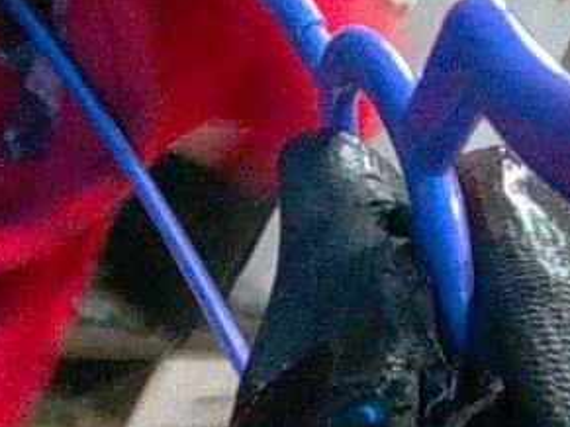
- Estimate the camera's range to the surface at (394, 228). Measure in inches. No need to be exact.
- Around 3 in.
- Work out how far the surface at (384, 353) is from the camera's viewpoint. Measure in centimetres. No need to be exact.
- Around 6 cm.
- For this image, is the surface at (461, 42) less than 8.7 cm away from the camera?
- Yes.
